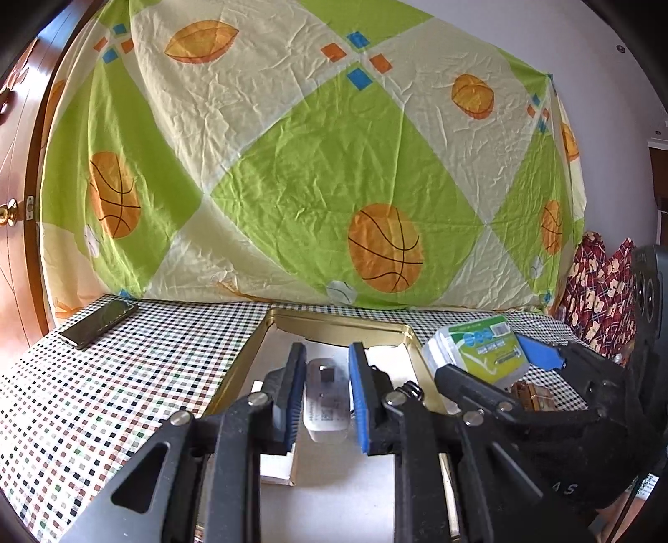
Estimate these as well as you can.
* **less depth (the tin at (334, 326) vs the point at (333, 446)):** the point at (333, 446)
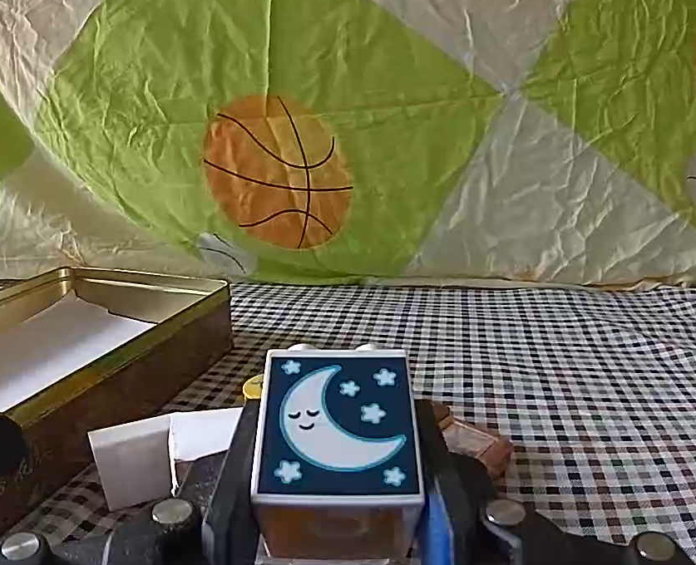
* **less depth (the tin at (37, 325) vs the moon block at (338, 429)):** the moon block
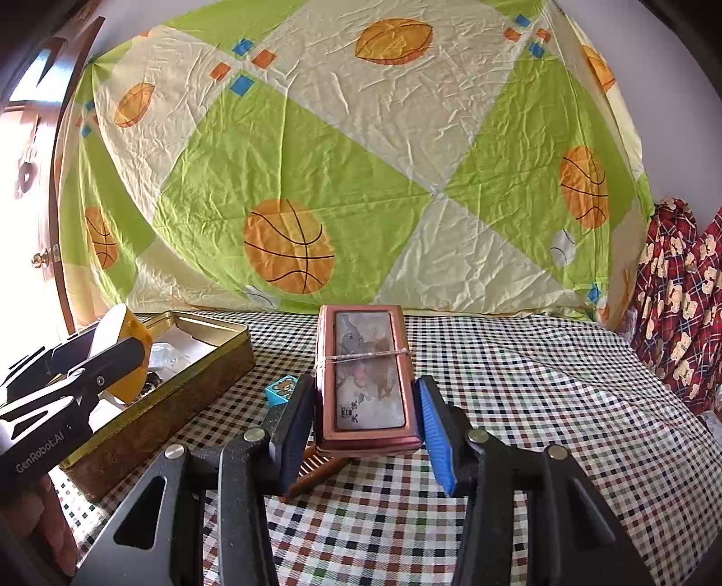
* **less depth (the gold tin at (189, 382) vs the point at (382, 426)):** the point at (382, 426)
